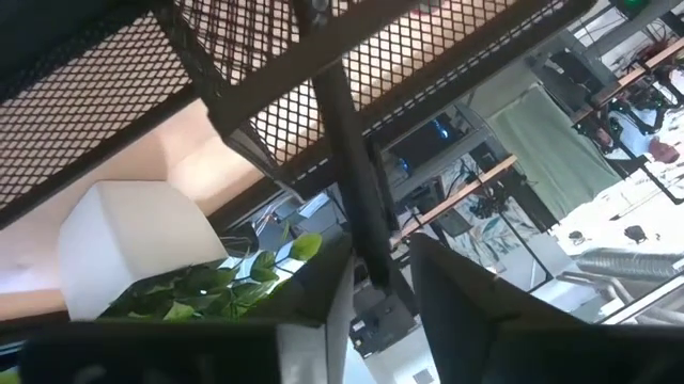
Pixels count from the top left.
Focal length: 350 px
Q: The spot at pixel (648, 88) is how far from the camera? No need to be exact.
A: 2.54m
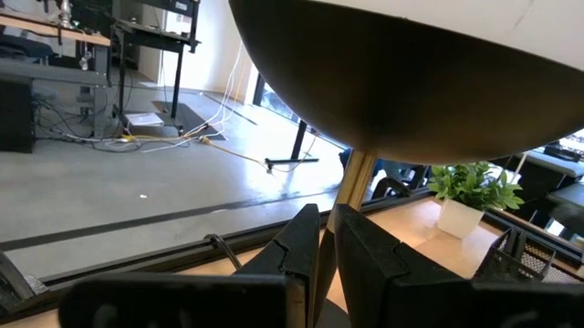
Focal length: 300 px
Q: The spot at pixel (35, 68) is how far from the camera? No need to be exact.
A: 2.19m
